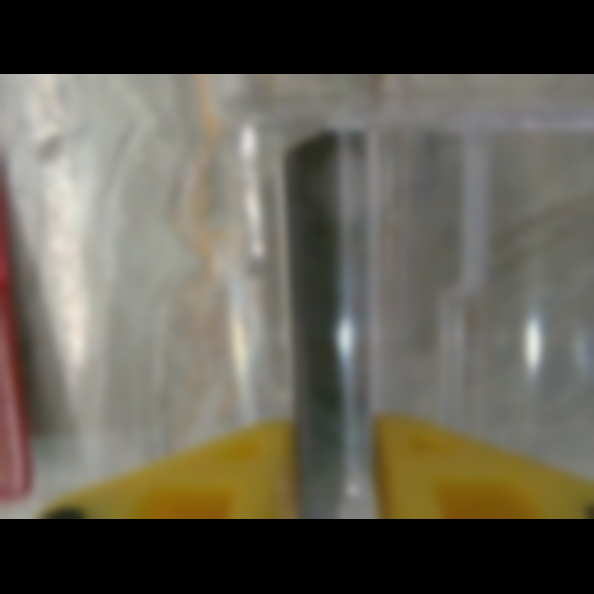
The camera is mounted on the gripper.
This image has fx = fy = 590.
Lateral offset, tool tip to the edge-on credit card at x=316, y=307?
0.3 centimeters to the left

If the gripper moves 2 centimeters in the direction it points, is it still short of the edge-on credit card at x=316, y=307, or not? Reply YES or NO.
YES

